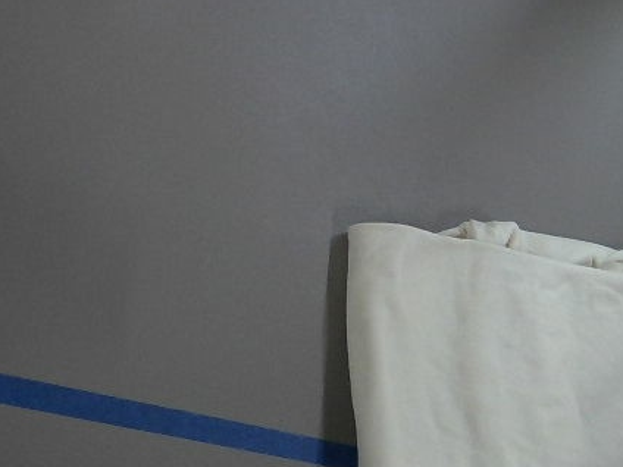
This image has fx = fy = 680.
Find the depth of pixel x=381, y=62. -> ~35.6 centimetres
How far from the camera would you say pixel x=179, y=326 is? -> ~27.1 centimetres
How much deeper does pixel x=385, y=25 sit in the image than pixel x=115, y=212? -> ~9.2 centimetres
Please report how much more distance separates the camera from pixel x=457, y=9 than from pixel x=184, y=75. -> ~8.8 centimetres
